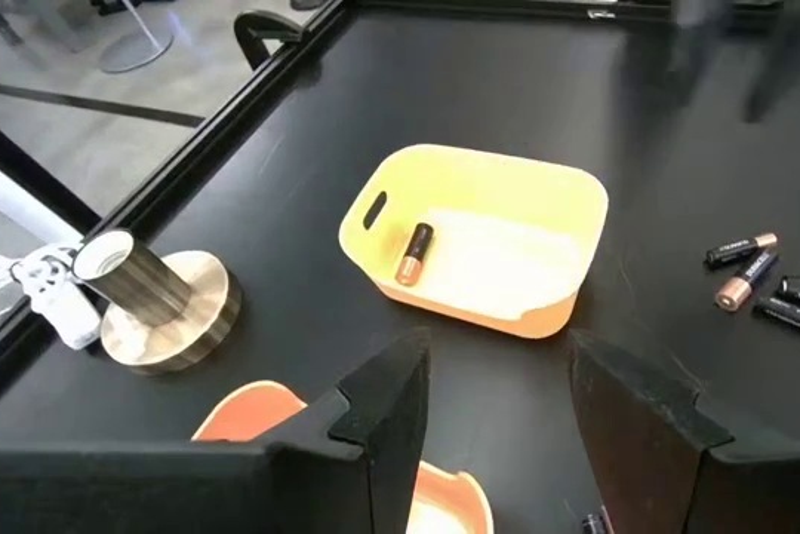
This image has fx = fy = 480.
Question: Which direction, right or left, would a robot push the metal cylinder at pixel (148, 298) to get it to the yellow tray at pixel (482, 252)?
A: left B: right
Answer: B: right

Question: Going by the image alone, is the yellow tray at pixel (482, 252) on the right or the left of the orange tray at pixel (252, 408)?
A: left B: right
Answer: B: right

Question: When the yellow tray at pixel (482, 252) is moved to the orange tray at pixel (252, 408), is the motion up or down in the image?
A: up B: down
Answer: B: down

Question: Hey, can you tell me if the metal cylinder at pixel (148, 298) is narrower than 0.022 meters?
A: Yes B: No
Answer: B: No

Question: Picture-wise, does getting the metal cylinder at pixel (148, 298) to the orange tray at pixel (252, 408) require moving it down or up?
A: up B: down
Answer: B: down

